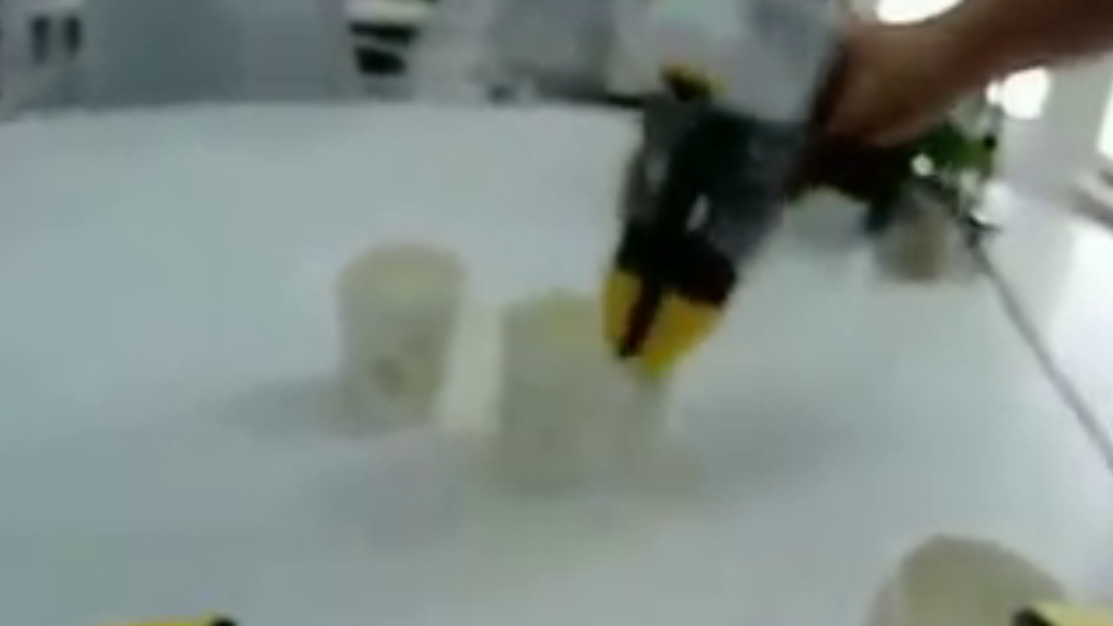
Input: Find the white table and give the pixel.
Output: column 117, row 498
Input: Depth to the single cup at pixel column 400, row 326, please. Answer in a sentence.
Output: From the viewpoint of this photo, the single cup at pixel column 400, row 326 is 37.9 cm away.
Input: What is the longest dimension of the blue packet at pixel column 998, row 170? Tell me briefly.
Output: I can't find the blue packet in this picture.
